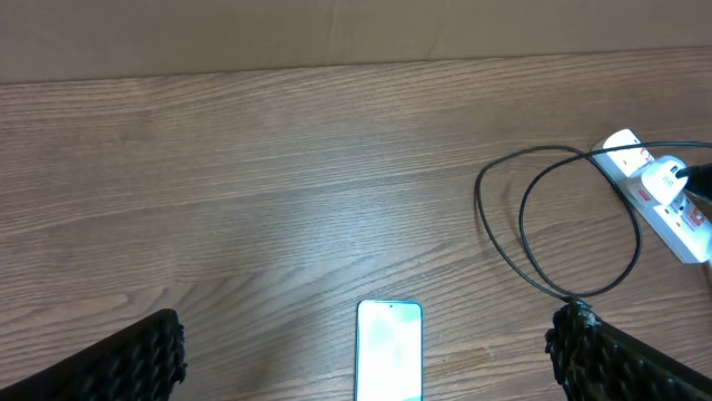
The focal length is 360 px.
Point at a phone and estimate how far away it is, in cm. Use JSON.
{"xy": [389, 329], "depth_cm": 41.1}
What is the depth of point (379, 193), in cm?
45.5
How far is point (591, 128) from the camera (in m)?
0.539
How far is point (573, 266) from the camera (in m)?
0.479
